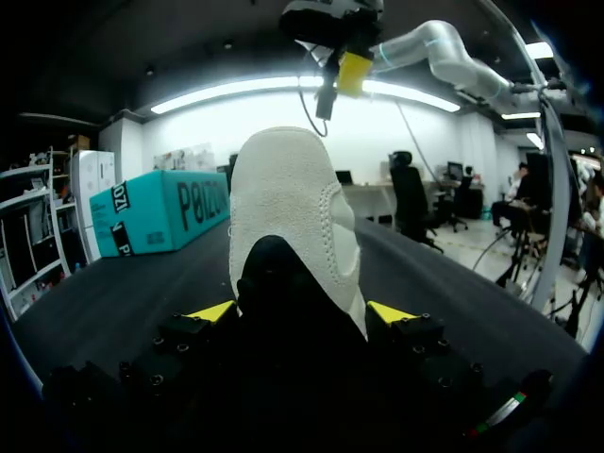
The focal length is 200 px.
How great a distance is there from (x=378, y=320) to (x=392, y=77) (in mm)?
3728

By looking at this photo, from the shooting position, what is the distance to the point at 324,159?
0.081m

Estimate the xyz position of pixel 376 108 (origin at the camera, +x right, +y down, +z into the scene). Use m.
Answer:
(1.335, -2.244, 2.949)

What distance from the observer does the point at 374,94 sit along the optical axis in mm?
2891

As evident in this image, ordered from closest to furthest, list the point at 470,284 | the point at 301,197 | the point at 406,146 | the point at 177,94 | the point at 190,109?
the point at 301,197 → the point at 470,284 → the point at 177,94 → the point at 190,109 → the point at 406,146

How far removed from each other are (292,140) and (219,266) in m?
0.217

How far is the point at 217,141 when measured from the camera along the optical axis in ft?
9.265

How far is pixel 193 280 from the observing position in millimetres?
206

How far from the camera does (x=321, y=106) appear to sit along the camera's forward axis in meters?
0.226

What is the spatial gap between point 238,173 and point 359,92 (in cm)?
13.4

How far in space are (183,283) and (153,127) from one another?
4.164m

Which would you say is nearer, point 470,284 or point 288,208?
point 288,208

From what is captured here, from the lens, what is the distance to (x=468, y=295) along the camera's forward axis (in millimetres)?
122

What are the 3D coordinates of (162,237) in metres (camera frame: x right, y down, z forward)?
(-0.266, 0.011, 0.313)

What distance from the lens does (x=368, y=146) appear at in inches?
121.47

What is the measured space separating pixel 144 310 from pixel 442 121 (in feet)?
16.597

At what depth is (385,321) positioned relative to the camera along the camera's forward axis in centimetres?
7.4

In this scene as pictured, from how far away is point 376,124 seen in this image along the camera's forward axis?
3.011 m

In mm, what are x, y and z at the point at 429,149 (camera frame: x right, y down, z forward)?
(2595, -1671, 3219)

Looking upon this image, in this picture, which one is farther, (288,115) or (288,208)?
(288,115)

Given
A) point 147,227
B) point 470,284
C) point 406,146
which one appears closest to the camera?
point 470,284

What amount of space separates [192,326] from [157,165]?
3965mm
